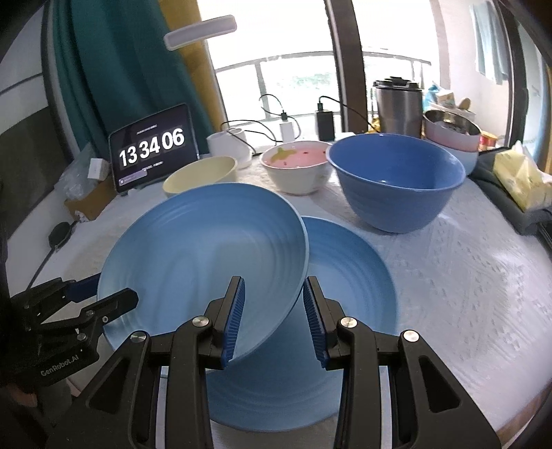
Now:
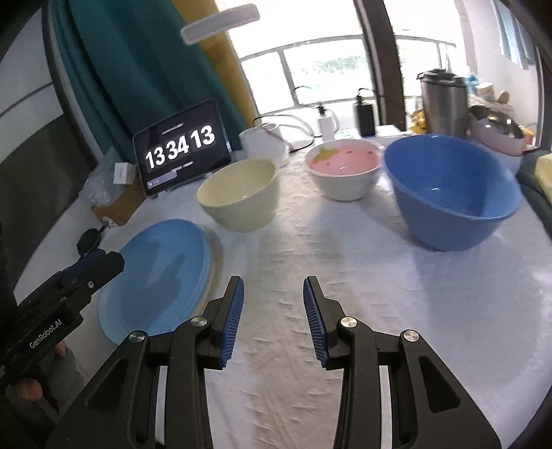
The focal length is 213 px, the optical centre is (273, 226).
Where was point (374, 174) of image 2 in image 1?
[325, 168]
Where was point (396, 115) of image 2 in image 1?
[359, 124]
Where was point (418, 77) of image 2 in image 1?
[374, 84]
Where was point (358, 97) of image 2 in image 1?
[318, 104]
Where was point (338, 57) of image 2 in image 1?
[314, 73]
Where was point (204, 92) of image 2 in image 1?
[179, 97]
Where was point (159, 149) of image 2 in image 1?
[132, 148]
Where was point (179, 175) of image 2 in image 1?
[149, 174]
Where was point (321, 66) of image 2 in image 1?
[297, 81]
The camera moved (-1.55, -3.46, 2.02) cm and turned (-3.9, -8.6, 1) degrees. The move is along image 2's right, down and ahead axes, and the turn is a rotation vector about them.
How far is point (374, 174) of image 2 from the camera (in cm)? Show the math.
In image 1: (325, 168)
Lens distortion: too large to triangulate
Depth ≈ 23.3 cm
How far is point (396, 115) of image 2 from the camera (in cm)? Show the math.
In image 1: (359, 124)
Lens distortion: too large to triangulate
Depth ≈ 43.9 cm
